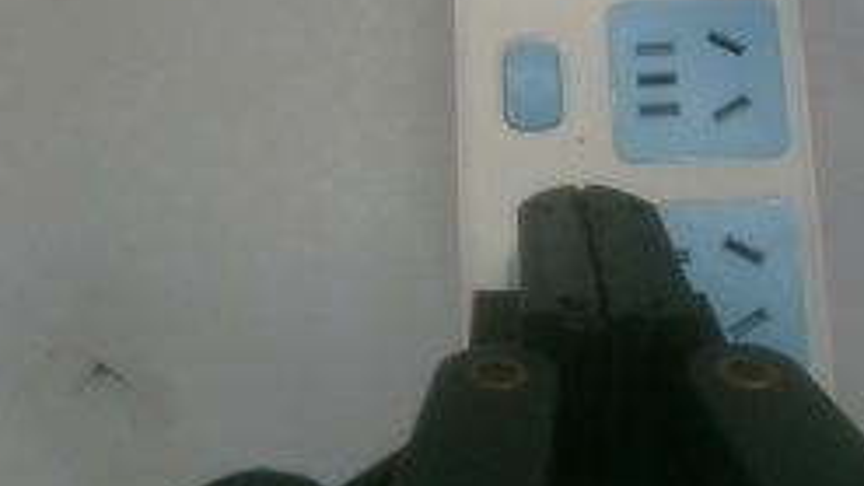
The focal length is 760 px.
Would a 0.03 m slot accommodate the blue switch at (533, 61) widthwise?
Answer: Yes
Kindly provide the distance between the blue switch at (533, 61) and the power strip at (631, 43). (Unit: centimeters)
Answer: 2.0 cm
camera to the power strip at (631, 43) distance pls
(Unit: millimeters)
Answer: 153 mm
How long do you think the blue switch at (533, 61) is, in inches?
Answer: 0.7 in
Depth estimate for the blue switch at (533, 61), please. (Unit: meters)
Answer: 0.154 m
